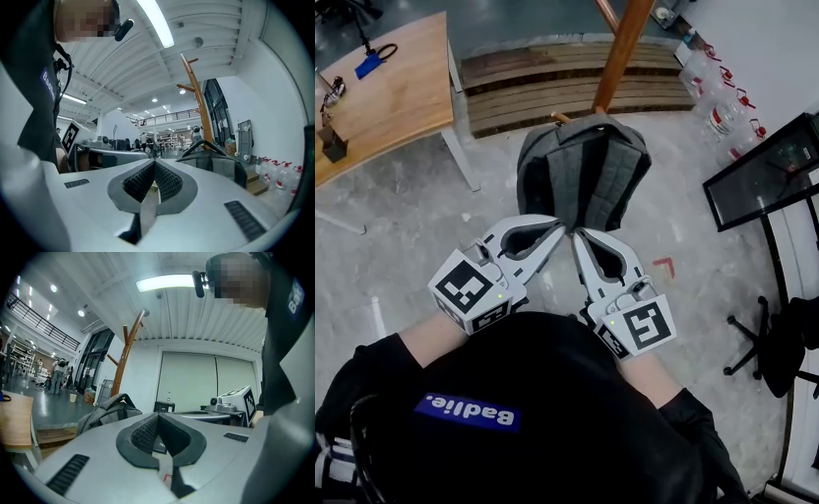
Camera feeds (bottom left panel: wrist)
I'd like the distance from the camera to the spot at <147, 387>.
203.6 centimeters or so.
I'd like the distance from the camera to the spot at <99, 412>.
15.6 centimeters or so.
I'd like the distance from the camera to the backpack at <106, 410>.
16.6 centimeters or so.
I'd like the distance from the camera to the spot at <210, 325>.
134.6 centimeters or so.
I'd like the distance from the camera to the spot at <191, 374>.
203.5 centimeters or so.
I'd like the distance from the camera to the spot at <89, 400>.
221.0 centimeters or so.
